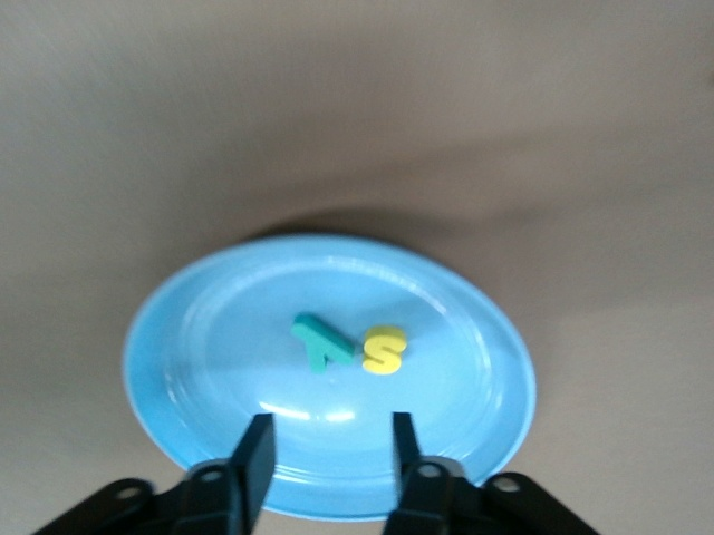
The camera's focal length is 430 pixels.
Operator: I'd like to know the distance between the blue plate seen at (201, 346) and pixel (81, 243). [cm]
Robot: 7.1 cm
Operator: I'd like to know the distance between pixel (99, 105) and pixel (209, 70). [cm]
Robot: 4.5 cm
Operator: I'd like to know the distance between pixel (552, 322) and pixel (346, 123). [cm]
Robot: 13.4 cm
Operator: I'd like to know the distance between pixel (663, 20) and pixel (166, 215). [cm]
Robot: 19.4 cm
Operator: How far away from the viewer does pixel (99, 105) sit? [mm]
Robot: 159 mm
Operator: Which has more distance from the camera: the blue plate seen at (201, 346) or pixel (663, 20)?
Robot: The blue plate seen at (201, 346)
